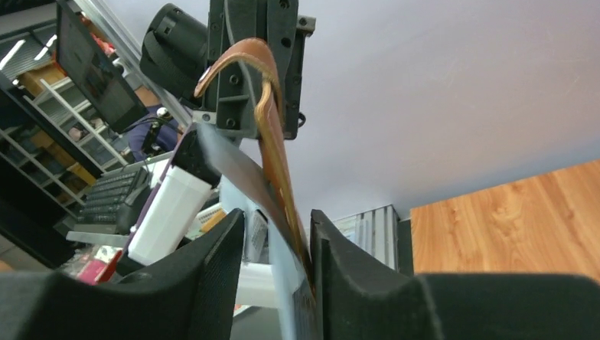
[request] I need the actual distance from pixel column 8, row 107 to pixel column 167, row 250, not the on-screen one. Report lengths in centimetres.
[reply] 468.2 cm
[request] How far back from the lens is pixel column 209, row 50? Report lengths in centimetres.
[reply] 23.1 cm
[request] what depth is pixel column 62, row 129 at
Report lengths in centimetres.
[reply] 377.1 cm
[request] If you measured from the camera, how much farther would pixel column 8, row 107 be than pixel column 443, row 227? Report lengths in centimetres.
[reply] 305.8 cm
[request] So how far is pixel column 443, row 227 from pixel column 209, row 50? Report lengths in centimetres.
[reply] 57.9 cm
[request] Work out how far pixel column 40, row 24 is from the camera's viewpoint. Report lengths in centimetres.
[reply] 401.7 cm
[request] What depth does the camera see pixel column 292, row 264 at? Report lengths in centimetres.
[reply] 12.5 cm
[request] Find the distance between pixel column 62, row 129 and pixel column 40, row 24. Report lengths in centimetres.
[reply] 143.2 cm
